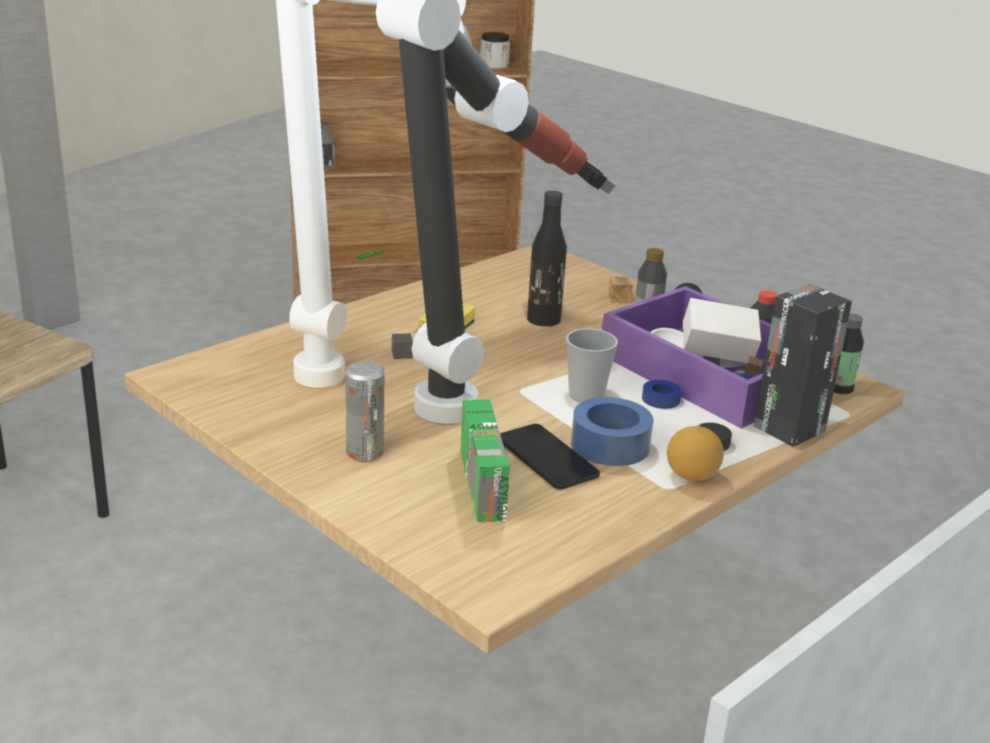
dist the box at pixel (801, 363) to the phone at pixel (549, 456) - 1.3 feet
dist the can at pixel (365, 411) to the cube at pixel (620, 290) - 2.4 feet
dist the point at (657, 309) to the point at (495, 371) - 1.0 feet
